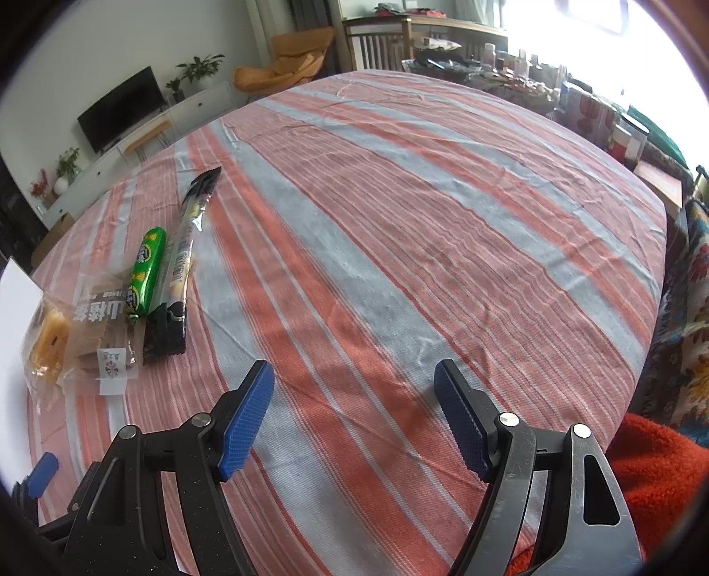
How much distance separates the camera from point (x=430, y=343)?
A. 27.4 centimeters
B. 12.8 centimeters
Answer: B
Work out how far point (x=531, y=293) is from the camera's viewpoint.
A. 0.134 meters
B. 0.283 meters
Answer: A
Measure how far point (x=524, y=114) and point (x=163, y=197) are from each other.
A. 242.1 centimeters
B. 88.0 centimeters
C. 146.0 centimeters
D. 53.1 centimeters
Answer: D
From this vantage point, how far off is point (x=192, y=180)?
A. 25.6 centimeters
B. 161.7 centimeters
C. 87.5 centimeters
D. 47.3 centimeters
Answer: A
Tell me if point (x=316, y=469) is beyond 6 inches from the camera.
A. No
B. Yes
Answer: A
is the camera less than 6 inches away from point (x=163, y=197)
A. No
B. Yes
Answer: A
